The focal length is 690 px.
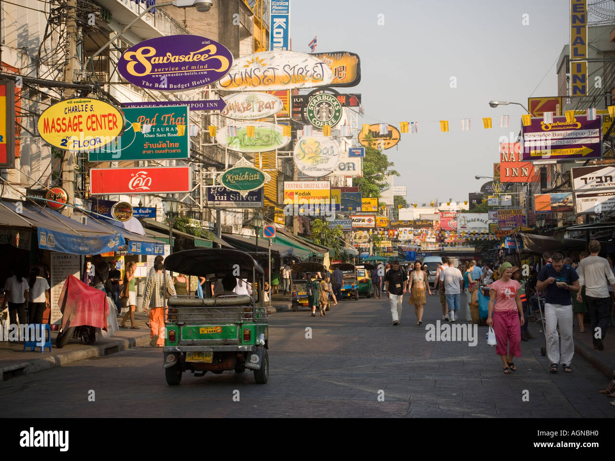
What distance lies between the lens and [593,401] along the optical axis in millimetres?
8429

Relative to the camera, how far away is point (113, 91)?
78.6 feet

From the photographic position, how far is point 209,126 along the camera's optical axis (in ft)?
93.2

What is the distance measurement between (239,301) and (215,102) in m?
11.3

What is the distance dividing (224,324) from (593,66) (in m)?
38.4

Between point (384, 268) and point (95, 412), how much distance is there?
171 feet

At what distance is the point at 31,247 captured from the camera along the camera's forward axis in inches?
715

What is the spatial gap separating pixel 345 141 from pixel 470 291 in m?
43.4

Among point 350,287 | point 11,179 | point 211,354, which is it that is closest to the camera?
point 211,354

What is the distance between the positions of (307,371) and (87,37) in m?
15.9

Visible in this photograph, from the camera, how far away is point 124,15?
77.5 feet

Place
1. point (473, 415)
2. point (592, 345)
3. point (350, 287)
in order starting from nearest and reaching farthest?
point (473, 415)
point (592, 345)
point (350, 287)

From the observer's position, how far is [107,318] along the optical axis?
15003 millimetres

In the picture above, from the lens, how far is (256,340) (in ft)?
32.7

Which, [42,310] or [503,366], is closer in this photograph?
[503,366]

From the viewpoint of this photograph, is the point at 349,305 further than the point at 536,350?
Yes

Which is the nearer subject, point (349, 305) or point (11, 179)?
point (11, 179)

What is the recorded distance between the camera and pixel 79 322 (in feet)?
47.3

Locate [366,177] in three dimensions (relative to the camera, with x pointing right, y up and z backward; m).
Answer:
(5.39, 4.80, -62.96)

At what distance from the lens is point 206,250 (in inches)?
436

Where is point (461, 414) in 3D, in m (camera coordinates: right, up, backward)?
(1.70, -2.02, -7.60)

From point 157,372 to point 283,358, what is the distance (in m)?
2.50

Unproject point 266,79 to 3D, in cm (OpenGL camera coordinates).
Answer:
(-157, 584, -2683)
